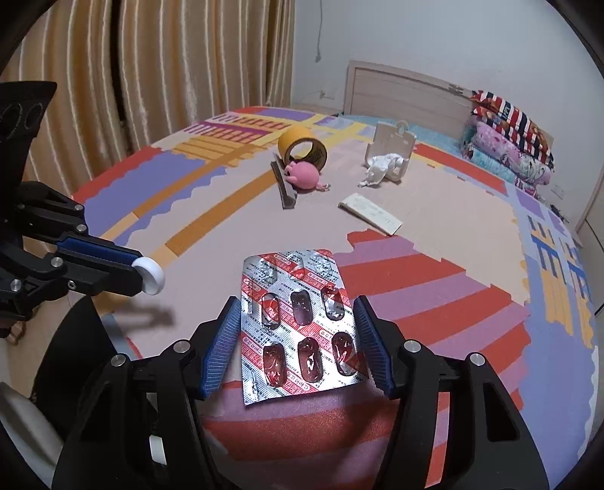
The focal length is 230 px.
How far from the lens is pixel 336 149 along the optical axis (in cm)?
30.5

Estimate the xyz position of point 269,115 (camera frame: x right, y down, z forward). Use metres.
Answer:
(-0.070, -0.287, 0.446)

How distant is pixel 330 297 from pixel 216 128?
0.420 metres

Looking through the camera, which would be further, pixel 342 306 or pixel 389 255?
pixel 389 255

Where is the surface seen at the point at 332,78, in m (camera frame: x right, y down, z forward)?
(0.276, -1.518, 1.690)

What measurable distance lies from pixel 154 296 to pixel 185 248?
0.159 feet

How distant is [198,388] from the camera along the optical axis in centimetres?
5.8

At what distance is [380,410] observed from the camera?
94 mm

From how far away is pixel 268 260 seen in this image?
0.481 ft

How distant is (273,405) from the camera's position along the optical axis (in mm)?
97

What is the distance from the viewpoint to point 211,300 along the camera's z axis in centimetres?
14.1

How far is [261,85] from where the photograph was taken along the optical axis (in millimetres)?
1536

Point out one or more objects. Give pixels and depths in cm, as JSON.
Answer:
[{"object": "blister pack", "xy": [298, 324], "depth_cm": 11.2}, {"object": "bed", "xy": [453, 211], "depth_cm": 21.3}]

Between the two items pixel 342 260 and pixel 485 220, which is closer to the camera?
pixel 342 260

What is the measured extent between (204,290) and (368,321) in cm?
10.8

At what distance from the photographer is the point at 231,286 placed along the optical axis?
149 mm

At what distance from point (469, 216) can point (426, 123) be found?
177.7 cm

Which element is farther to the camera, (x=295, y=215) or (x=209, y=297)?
(x=295, y=215)
